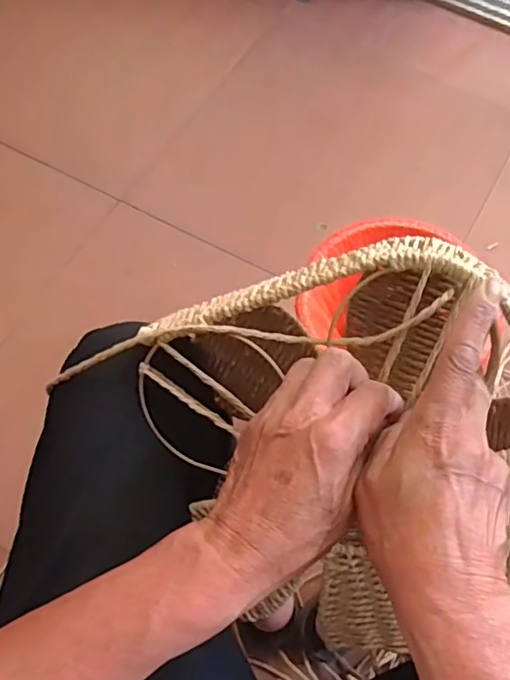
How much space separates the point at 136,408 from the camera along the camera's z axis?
1.397 ft

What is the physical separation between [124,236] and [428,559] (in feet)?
3.06

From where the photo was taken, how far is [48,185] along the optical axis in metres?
1.14

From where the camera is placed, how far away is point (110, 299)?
1.04 metres

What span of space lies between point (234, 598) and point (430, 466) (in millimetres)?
126

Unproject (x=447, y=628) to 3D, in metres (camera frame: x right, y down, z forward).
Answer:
(0.094, 0.141, 0.263)

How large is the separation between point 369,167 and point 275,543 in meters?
0.98

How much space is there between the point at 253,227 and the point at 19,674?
2.989 feet

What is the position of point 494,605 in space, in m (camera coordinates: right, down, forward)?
(0.121, 0.134, 0.269)

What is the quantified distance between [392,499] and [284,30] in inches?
49.50

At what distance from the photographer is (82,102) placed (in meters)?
1.23

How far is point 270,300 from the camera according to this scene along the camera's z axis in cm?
38.2

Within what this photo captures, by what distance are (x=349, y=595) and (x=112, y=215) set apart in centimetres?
86.6

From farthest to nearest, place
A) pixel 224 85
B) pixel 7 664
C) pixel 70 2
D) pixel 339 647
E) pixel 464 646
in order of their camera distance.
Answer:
pixel 70 2, pixel 224 85, pixel 339 647, pixel 7 664, pixel 464 646

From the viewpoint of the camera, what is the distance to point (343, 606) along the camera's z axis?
1.445 feet

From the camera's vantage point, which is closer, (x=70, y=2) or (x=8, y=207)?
(x=8, y=207)

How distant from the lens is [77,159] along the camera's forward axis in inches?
45.80

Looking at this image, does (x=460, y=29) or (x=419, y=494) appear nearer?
(x=419, y=494)

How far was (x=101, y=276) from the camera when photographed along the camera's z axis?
1.06 metres

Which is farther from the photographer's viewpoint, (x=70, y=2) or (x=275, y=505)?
(x=70, y=2)

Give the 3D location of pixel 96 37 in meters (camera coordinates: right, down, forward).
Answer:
(-0.322, -0.624, 1.322)

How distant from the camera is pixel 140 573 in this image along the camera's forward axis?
1.019 feet

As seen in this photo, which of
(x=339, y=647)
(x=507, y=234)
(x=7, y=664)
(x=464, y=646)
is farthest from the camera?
(x=507, y=234)
